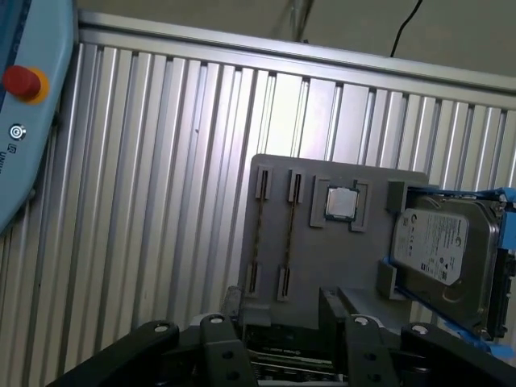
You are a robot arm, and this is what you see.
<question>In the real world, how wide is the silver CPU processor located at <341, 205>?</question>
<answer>1.3 in</answer>
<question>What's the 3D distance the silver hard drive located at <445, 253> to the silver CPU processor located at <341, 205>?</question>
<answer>4.5 in</answer>
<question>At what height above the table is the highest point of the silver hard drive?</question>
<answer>5.9 in</answer>
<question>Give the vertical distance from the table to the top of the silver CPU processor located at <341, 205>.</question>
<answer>0.7 in</answer>
